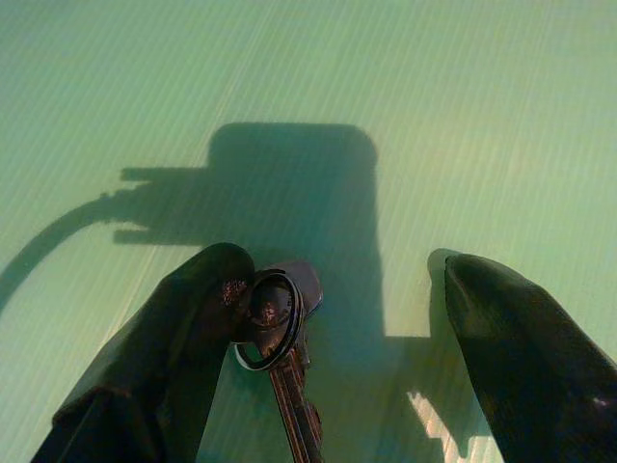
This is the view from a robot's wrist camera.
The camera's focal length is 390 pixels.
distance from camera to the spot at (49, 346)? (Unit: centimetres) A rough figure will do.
The depth is 10 centimetres.

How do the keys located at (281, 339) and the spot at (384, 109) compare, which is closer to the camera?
The keys located at (281, 339) sits closer.

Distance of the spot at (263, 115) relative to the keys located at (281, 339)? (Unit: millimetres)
The distance is about 68 millimetres.

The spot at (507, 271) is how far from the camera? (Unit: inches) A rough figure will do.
I'd say 4 inches.

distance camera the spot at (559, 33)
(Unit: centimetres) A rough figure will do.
Its depth is about 12 centimetres.

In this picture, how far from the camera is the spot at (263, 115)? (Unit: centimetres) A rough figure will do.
I'd estimate 12 centimetres.

